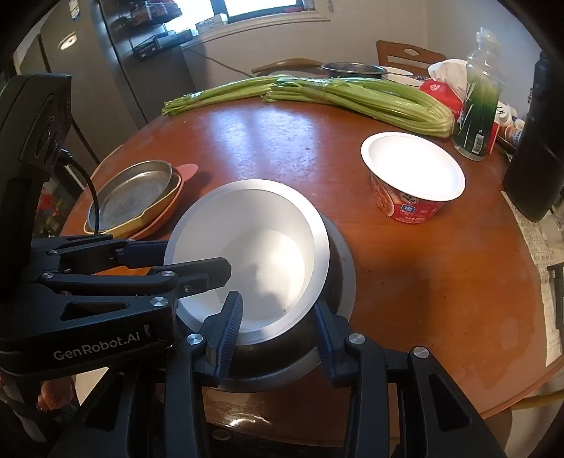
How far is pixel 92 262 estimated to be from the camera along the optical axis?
0.337 ft

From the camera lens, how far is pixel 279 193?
143mm

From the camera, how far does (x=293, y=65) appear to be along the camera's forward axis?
96.3cm

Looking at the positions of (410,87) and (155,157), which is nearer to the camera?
(410,87)

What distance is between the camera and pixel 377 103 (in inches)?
11.24

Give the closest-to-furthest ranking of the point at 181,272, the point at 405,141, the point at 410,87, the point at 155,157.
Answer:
the point at 181,272, the point at 405,141, the point at 410,87, the point at 155,157

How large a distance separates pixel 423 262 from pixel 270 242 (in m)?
0.138

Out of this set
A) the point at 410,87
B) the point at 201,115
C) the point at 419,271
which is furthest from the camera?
the point at 201,115

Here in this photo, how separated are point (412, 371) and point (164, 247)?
16.5 centimetres

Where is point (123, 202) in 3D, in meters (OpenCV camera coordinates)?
(-0.221, -0.054, 0.249)

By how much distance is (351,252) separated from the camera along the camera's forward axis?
184 mm

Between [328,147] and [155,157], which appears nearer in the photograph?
[328,147]

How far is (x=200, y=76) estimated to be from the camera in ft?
3.555

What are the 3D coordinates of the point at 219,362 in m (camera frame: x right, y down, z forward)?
(-0.021, 0.043, 0.067)

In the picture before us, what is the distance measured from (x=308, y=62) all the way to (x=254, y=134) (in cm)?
104.6

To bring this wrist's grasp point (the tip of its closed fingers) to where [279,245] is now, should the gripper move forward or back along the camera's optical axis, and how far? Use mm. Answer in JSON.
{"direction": "forward", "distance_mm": 37}

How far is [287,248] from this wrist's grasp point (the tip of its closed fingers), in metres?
0.046

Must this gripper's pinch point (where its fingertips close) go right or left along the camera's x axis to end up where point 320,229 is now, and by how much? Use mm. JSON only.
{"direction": "right", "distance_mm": 24}

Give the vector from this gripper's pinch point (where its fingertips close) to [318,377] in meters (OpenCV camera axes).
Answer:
(0.028, 0.061, 0.001)

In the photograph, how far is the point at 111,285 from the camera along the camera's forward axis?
0.223 feet

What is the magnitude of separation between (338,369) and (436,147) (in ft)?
0.783

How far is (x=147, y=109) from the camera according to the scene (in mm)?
789

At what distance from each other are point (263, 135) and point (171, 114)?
43.7 centimetres

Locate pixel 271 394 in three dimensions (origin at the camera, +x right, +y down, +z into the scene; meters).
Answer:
(-0.005, 0.110, 0.128)

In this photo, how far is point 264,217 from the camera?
0.164 meters

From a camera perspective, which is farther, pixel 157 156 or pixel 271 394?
pixel 157 156

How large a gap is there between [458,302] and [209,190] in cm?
30.4
